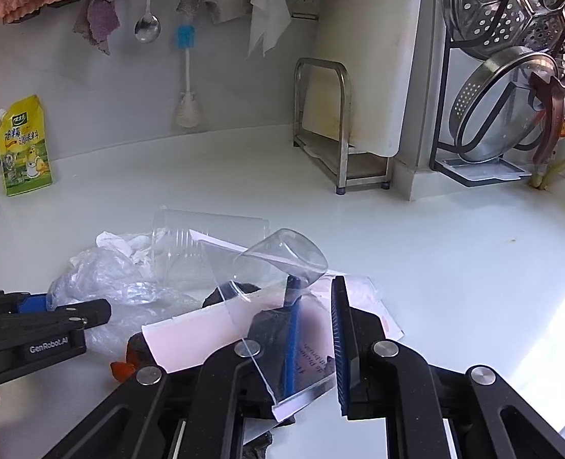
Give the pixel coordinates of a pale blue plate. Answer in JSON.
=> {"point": null}
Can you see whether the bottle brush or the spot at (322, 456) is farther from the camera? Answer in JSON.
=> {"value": "bottle brush"}
